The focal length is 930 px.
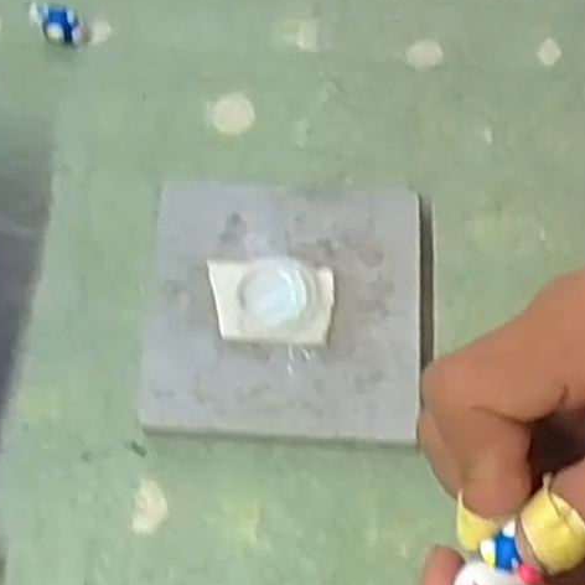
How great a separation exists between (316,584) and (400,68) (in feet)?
0.688

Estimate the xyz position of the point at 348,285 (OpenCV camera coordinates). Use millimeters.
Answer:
(21, -2, 336)

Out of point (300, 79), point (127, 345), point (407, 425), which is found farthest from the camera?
point (300, 79)

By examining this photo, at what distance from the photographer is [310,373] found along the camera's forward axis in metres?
0.321

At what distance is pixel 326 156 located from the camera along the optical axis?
371 millimetres

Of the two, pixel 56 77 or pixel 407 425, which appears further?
pixel 56 77

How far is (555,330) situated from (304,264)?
12.7 cm

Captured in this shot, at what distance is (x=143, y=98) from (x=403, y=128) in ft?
0.348

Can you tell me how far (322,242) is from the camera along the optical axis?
0.344 meters

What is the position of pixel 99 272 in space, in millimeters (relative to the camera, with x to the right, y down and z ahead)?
(-72, -7, 355)

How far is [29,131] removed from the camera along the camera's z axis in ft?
1.264

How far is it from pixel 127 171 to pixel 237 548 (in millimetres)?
156

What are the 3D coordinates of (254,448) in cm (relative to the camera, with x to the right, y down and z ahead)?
(-1.3, 5.4, 31.8)

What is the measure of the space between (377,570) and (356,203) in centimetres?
13.6

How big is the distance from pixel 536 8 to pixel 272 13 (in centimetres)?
11.1

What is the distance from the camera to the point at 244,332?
32.7 cm

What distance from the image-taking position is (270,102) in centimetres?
38.4

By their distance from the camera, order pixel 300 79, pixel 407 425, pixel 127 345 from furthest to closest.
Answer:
pixel 300 79
pixel 127 345
pixel 407 425

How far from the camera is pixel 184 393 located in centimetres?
32.0

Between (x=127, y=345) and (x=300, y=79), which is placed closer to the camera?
(x=127, y=345)

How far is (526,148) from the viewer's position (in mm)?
368

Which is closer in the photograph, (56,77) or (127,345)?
(127,345)

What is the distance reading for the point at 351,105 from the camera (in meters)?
0.378
